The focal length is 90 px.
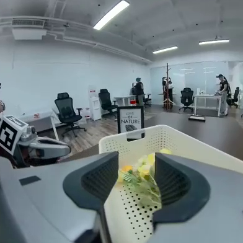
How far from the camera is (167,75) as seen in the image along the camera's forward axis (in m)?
2.073

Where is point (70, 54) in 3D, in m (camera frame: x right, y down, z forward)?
(-1.915, -2.279, 2.678)

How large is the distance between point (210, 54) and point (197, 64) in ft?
2.668

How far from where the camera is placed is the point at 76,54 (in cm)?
279.5

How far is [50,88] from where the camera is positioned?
8.549 ft

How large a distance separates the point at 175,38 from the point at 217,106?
377.4cm

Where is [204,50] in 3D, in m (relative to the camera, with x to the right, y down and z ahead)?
(3.775, -3.249, 2.530)

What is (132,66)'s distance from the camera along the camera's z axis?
446.5 centimetres

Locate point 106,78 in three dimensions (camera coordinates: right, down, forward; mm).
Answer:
(-665, -1818, 3759)

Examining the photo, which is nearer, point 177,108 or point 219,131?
point 219,131

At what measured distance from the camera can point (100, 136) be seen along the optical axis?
239.7 centimetres

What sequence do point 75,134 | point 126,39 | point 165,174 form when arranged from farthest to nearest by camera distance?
point 126,39 → point 75,134 → point 165,174

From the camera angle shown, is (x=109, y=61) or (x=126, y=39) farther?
(x=109, y=61)

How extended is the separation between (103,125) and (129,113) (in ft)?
8.718

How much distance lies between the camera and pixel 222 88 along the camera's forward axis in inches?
83.32

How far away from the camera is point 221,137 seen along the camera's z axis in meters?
0.363

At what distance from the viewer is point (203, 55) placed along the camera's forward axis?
2.663 meters

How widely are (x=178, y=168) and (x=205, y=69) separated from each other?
5.221 meters

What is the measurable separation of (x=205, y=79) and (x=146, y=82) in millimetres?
3330

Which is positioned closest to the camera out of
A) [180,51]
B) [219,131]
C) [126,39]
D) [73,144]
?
[219,131]

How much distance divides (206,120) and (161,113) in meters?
0.461

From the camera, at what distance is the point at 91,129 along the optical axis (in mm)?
2840

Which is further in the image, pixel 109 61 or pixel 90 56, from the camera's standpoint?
pixel 109 61
